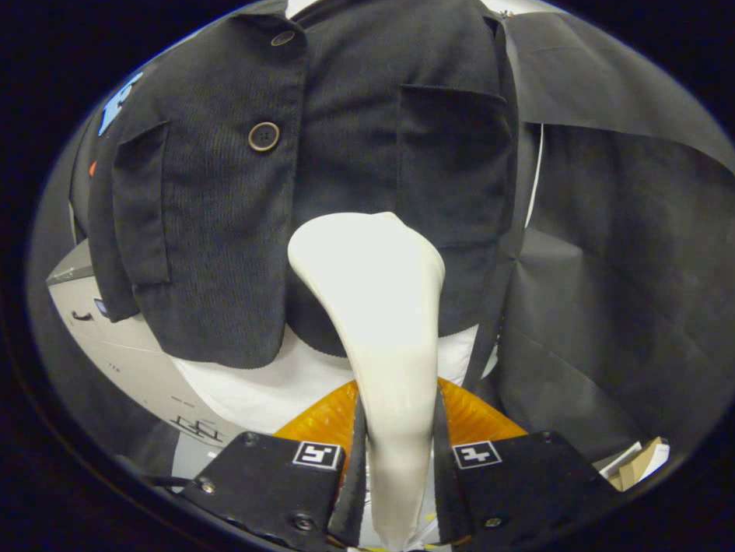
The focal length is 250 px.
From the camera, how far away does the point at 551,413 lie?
21.75 inches

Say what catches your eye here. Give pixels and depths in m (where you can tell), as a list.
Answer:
- white garment steamer [385, 307]
- black corduroy jacket [225, 206]: 0.134 m
- grey-white box [109, 346]

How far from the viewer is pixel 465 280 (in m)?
0.204

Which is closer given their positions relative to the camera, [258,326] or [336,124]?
[336,124]

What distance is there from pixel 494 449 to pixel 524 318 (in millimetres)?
796

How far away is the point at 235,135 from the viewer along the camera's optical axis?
11.5cm

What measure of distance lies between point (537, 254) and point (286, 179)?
0.755 metres

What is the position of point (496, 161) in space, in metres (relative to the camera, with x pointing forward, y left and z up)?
(0.155, -0.093, 0.101)

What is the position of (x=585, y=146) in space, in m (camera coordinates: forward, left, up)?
(0.389, -0.543, 0.407)

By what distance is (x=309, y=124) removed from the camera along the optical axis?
12.4 cm

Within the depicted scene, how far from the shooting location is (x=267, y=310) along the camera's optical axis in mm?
165

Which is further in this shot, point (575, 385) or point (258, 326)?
point (575, 385)

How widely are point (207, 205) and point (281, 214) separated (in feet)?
0.171

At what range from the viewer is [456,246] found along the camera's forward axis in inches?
7.27

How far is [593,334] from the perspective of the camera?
466 mm

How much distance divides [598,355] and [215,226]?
82.4cm

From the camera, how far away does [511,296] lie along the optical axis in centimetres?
74.6

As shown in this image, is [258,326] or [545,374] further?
[545,374]
